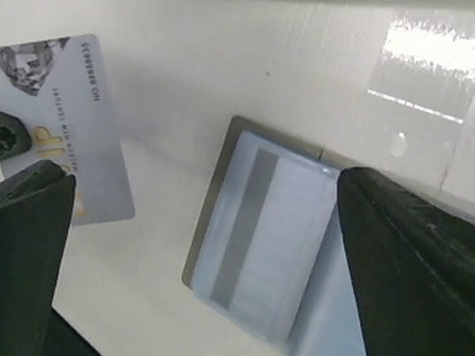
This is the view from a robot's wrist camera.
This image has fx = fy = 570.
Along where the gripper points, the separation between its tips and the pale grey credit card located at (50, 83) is 8 cm.
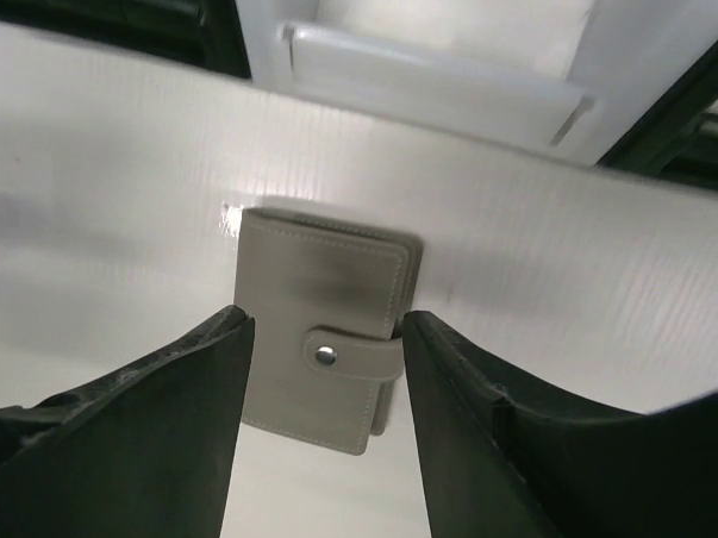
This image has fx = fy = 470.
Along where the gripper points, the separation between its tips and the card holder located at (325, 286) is 4 cm.
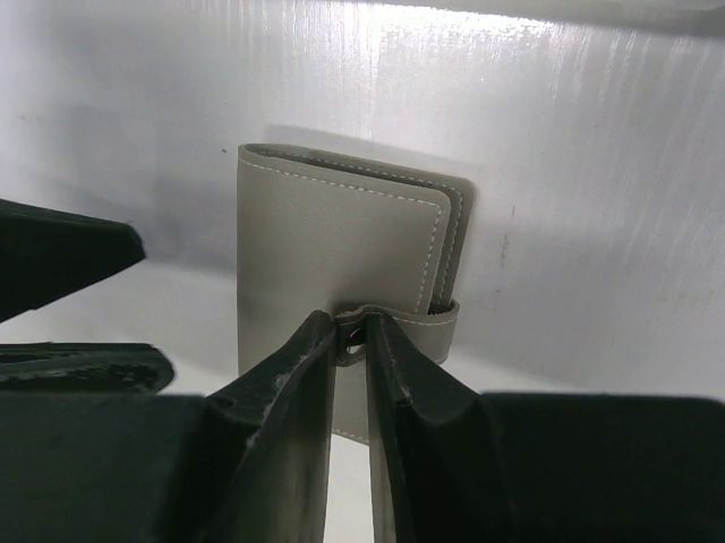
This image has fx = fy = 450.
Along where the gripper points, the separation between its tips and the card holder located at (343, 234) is 2 cm.
